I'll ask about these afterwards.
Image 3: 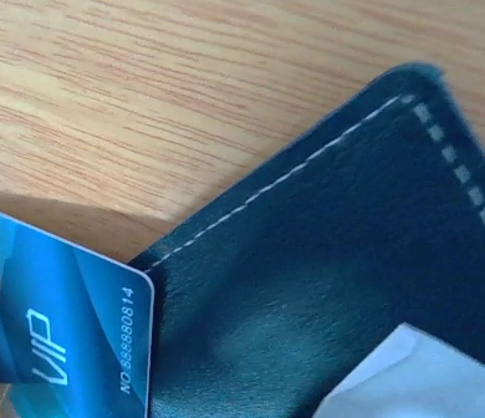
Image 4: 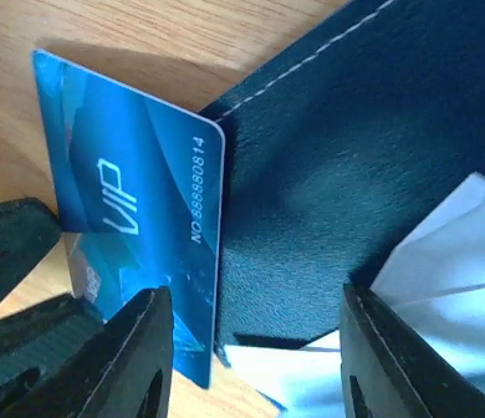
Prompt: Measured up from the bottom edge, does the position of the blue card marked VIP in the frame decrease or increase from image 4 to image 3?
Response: decrease

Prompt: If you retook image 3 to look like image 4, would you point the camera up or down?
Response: down

